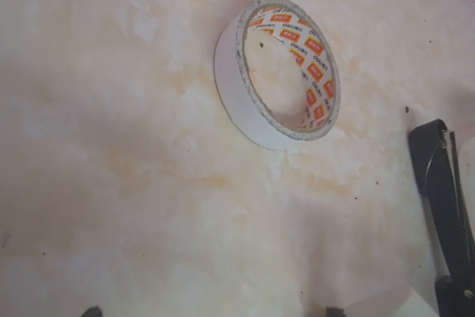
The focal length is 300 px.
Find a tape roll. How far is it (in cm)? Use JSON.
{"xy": [273, 15], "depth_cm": 20.1}
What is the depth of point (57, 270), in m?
0.127
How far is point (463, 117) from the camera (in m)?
0.370
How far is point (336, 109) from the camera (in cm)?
20.4
